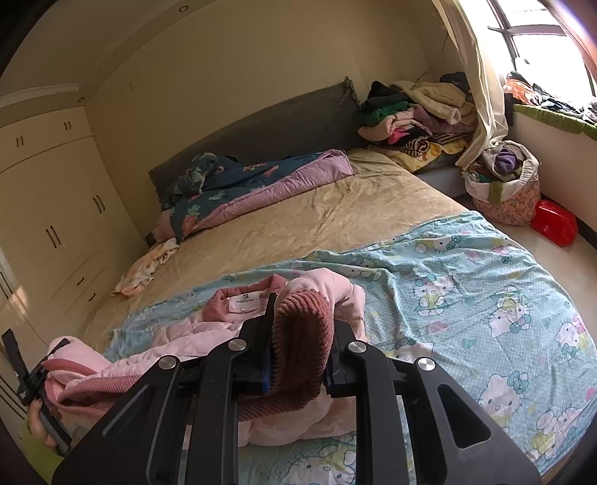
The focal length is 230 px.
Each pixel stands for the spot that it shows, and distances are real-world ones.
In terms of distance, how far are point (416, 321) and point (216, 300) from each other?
481mm

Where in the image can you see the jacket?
(194, 335)

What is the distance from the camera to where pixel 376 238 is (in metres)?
0.643

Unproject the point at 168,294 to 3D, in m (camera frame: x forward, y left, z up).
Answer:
(0.819, 0.527, -0.204)

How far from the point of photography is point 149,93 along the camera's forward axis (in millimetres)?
1708

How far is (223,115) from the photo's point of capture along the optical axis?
6.248 feet

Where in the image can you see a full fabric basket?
[503,187]

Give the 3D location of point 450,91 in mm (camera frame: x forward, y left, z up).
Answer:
(1103, -1120, 1115)

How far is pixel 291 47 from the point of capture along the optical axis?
5.216 ft

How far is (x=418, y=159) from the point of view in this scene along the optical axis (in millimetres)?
1278

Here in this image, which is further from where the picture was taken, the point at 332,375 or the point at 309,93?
the point at 309,93

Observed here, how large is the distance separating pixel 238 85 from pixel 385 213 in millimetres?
1972

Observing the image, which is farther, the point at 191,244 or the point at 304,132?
the point at 304,132

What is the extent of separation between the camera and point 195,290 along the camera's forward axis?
73.1 centimetres

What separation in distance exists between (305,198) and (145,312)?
923 mm

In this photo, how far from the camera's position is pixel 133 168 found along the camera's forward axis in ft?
6.882

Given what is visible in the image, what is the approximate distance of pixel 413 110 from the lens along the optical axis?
1227 mm

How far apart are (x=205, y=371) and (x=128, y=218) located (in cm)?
322.3

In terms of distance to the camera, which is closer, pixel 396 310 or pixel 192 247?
pixel 396 310
